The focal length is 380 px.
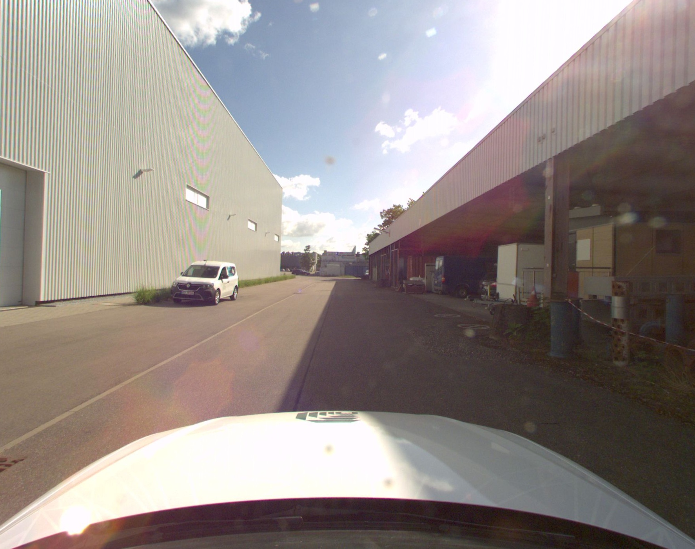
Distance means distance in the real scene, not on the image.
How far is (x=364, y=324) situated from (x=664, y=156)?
10723 mm

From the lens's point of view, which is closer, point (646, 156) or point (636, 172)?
point (646, 156)

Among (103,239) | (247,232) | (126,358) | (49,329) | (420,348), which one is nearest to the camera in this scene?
(126,358)

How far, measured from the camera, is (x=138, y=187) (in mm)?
17639

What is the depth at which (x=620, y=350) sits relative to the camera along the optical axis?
6.26 m

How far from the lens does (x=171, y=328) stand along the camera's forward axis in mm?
9399

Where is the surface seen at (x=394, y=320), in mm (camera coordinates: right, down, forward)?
(1359, 1377, 11725)

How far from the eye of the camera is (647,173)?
558 inches

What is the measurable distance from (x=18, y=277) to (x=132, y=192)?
22.0 feet

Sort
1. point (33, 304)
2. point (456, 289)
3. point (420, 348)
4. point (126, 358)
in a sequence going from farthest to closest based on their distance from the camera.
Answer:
point (456, 289)
point (33, 304)
point (420, 348)
point (126, 358)

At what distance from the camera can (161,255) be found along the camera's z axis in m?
20.2

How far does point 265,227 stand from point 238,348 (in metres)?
42.6

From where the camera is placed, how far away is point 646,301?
7.10 m

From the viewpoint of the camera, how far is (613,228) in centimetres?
953

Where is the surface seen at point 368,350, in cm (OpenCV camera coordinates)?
(36, 142, 731)

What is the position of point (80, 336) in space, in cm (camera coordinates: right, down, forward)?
(-579, 133, 784)

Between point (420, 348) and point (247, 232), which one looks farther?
point (247, 232)

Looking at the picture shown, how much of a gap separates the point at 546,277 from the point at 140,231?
56.8 ft

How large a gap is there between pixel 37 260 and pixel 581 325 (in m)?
15.4

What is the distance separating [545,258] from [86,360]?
922 centimetres

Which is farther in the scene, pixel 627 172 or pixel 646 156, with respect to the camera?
pixel 627 172

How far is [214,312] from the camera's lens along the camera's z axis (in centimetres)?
1311

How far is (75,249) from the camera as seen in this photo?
43.9 feet
